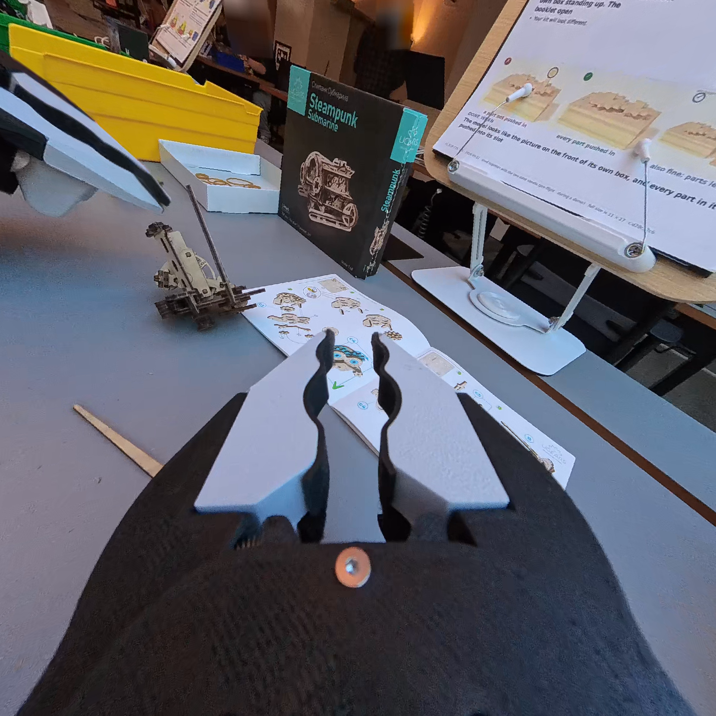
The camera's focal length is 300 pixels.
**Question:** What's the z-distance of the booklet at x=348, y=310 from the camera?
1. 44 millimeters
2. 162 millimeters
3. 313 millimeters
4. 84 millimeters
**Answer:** 3.

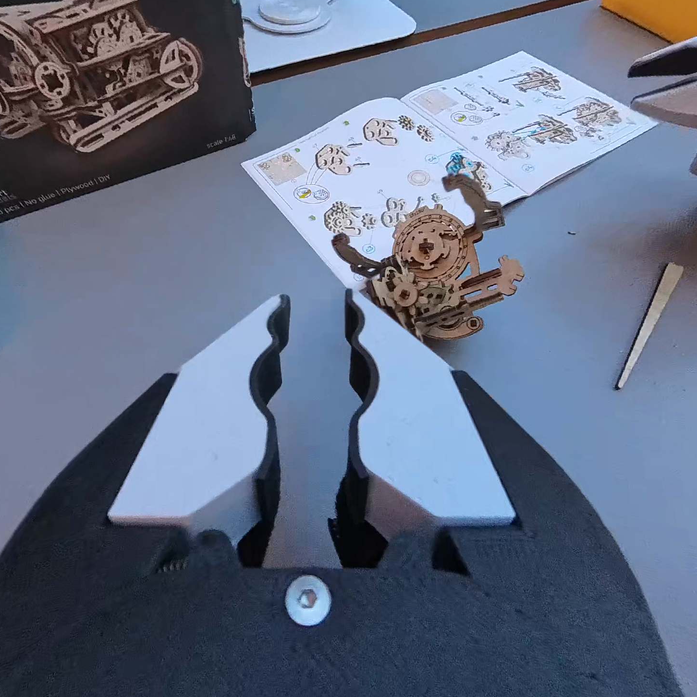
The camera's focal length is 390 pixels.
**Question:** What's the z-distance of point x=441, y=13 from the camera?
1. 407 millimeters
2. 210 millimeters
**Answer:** 1.

